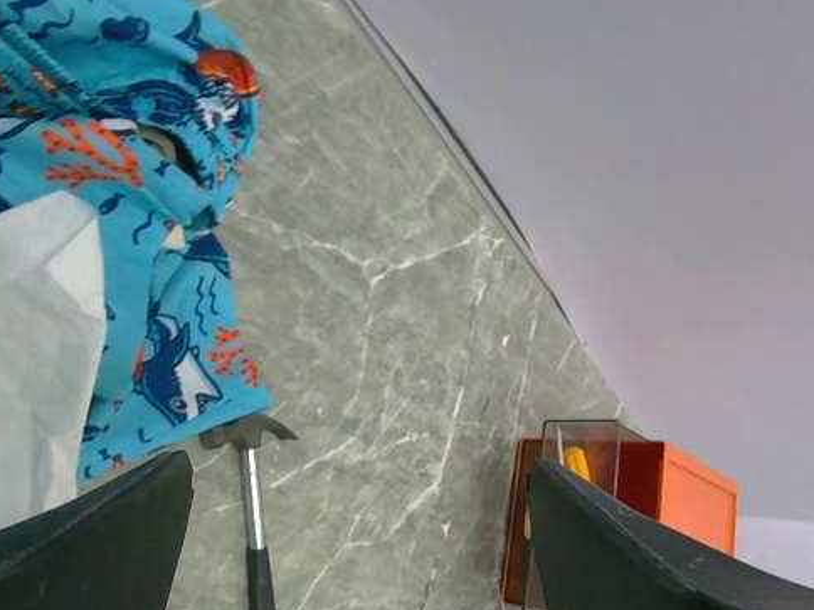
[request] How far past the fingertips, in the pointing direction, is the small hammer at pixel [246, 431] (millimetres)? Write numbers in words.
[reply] one hundred fifty-nine millimetres
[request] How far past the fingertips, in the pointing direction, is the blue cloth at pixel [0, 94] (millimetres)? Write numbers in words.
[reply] one hundred ninety-two millimetres
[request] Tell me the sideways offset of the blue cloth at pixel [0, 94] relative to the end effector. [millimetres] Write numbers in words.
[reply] one hundred sixty-one millimetres to the left
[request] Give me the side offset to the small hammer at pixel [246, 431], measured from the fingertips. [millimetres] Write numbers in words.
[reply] eighty-two millimetres to the left
